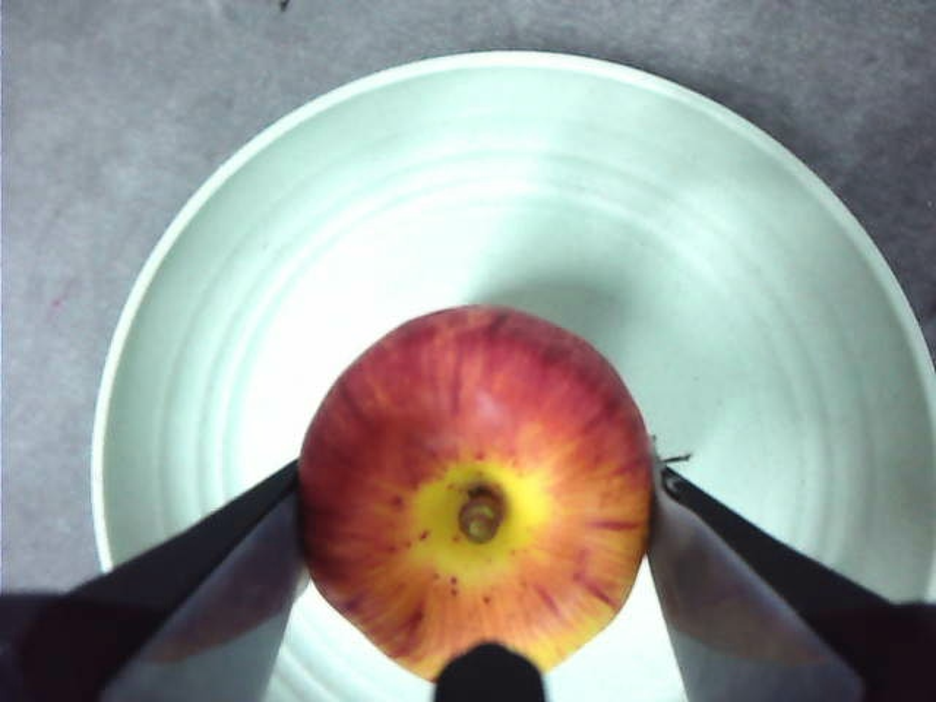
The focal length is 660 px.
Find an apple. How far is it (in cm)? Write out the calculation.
Position in the image: (476, 454)
Endpoints: (301, 504), (649, 477)
Apparent span = √((649 − 301)² + (504 − 477)²) = 349 px
Physical span ≈ 6.0 cm
Depth = focal length × physical span ÷ apparent span = 660 × 6.0 ÷ 349 = 11.3 cm
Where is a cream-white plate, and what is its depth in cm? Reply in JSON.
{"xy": [576, 190], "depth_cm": 17.6}
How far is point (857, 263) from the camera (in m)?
0.15
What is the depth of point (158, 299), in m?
0.17
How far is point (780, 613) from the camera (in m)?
0.08
